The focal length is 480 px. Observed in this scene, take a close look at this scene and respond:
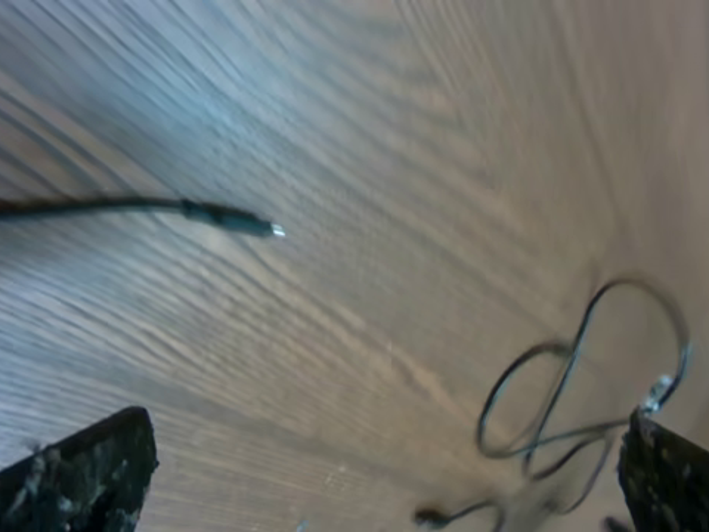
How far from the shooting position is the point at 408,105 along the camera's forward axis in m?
0.236

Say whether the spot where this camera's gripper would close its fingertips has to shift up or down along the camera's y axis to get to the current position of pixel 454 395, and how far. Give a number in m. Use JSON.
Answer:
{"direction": "down", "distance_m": 0.064}

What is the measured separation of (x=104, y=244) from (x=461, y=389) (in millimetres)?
268

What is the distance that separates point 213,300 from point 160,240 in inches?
1.44

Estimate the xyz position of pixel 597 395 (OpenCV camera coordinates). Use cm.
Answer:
(28.4, 15.1, 53.6)

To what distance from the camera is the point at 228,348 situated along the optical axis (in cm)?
23.0

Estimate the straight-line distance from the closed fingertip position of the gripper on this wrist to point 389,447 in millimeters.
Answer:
257

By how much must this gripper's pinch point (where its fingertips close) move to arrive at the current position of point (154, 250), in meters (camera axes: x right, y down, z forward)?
(-0.084, -0.040, 0.099)

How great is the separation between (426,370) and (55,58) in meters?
0.260

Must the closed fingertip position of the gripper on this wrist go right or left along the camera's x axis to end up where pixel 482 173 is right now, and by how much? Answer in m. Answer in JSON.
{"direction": "right", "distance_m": 0.071}

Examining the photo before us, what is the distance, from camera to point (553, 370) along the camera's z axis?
0.442 m

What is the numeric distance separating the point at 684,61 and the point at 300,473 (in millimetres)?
434

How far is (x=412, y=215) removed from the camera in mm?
266

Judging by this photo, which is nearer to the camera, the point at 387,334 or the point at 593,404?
the point at 387,334

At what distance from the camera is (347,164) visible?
0.229 metres

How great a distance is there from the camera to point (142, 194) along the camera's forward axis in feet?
0.601

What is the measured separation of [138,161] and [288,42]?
0.074m

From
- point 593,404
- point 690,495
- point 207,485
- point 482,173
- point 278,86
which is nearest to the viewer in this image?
point 690,495

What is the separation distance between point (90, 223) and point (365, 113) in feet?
0.403

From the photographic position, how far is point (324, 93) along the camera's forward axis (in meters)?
0.209

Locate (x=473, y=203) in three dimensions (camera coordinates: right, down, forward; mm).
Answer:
(73, -39, 291)

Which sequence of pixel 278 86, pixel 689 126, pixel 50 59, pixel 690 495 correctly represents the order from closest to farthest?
1. pixel 690 495
2. pixel 50 59
3. pixel 278 86
4. pixel 689 126

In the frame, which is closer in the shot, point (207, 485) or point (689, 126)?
point (207, 485)

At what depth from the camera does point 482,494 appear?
453 millimetres

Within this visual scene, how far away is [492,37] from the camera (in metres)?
0.251

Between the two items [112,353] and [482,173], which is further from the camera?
[482,173]

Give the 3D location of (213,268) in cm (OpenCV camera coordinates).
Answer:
(-6.0, 0.1, 21.0)
